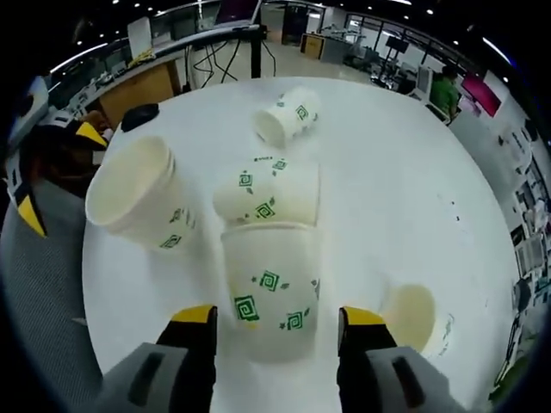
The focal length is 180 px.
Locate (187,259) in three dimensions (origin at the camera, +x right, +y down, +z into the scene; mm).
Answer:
(-85, 38, 155)

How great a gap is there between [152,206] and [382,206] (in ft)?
0.768

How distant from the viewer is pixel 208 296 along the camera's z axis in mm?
142

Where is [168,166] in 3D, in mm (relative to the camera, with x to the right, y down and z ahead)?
(-62, -31, 87)

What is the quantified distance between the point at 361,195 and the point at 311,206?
4.54 inches

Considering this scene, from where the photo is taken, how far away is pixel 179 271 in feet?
0.488

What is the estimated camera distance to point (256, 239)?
103 mm

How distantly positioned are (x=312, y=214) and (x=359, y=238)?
0.085 meters

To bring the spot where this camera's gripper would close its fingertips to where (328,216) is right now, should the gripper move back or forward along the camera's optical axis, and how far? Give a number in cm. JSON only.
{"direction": "forward", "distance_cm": 5.9}

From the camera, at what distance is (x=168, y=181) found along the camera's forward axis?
90 millimetres

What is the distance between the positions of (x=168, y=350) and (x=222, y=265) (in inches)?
4.18

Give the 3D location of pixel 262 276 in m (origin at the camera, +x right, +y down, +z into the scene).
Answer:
(-0.008, 0.032, 0.098)

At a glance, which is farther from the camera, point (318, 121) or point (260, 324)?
point (318, 121)

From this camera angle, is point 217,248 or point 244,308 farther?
point 217,248

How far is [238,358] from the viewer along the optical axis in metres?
0.119

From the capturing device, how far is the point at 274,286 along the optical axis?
0.316 feet

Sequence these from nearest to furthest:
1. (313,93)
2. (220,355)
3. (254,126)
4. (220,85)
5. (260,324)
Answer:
(260,324)
(220,355)
(313,93)
(254,126)
(220,85)

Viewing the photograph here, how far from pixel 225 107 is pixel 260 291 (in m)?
0.317

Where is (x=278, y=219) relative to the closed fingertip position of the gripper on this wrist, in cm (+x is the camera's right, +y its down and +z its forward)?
(-1.0, -5.5, 0.3)

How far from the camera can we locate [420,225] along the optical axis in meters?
0.193

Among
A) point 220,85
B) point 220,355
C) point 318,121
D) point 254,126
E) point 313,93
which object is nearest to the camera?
point 220,355

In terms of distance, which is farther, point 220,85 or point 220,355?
point 220,85

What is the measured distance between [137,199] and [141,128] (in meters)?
0.318

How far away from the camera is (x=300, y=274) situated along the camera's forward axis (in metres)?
0.101

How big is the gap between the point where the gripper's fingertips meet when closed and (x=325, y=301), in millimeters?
42

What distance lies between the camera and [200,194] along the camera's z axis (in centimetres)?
18.8

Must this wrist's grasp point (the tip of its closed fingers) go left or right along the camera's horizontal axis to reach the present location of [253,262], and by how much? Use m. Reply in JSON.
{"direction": "left", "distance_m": 0.024}
